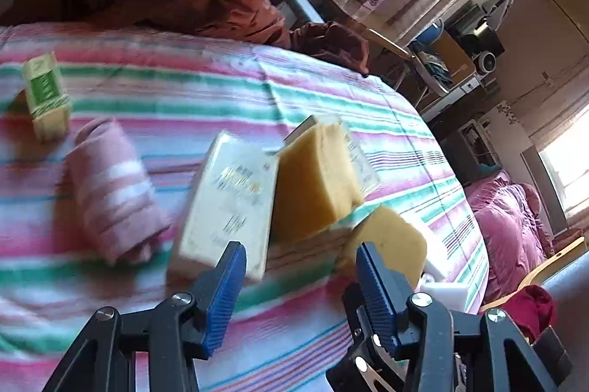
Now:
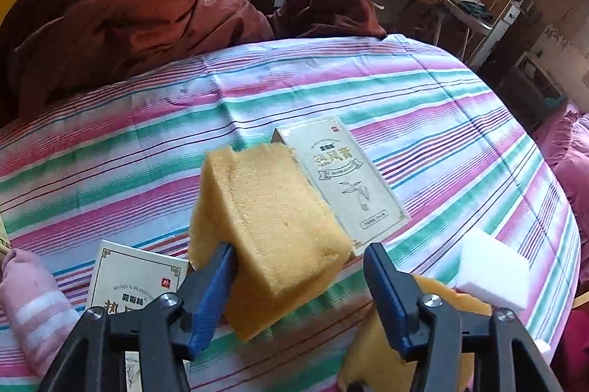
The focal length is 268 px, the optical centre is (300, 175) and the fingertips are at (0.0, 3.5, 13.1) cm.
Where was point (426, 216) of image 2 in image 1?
[381, 197]
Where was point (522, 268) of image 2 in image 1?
[443, 250]
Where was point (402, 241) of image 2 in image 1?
[367, 205]
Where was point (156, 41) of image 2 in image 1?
[237, 20]
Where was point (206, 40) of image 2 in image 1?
[257, 34]
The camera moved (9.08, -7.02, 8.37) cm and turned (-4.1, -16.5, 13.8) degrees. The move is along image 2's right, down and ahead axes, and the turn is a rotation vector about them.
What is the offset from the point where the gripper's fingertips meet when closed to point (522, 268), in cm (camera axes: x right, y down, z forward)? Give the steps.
Match in image 1: (443, 250)
Lens distortion: too large to triangulate
Depth: about 19.0 cm
Right of the camera: about 22.6 cm
Down from the camera: about 9.4 cm
From the fingertips = (right, down, depth) - fingertips = (22.6, 9.4, 19.0) - (0.0, 3.5, 13.1) = (22.6, 5.9, 5.9) cm
Between the fingers? no
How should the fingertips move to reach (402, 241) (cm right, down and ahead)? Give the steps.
Match in image 1: (367, 205)
Lens distortion: small
With the camera's turn undone = (367, 205) rotated by (4.1, 16.5, -13.8) degrees = (461, 159)
Disparity in y = 159 - 241 = -82 px
Pixels from centre = 159 - 175 = -16 px
Depth = (focal length * move down - pixels from centre * move ahead) / disparity = (268 * (-7.02) - (-16) * 8.37) / (-82) = (-1881.36 - (-133.92)) / (-82) = -1747.44 / (-82) = 21.3 cm
Right of the camera: about 8.7 cm
Down from the camera: about 5.6 cm
From the fingertips = (right, down, depth) - fingertips = (8.7, 5.6, 21.3) - (0.0, 3.5, 13.1) = (8.7, 2.1, 8.2) cm
Between the fingers? no
